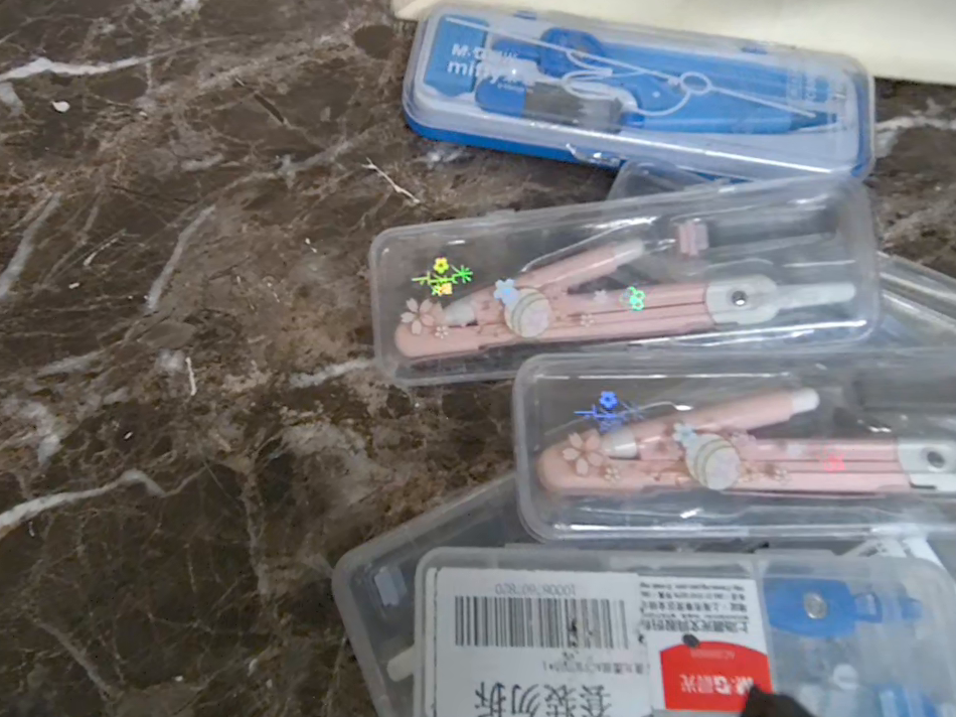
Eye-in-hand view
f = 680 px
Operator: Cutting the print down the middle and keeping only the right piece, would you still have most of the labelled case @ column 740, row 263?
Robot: yes
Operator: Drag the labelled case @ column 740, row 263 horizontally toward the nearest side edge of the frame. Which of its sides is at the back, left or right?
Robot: left
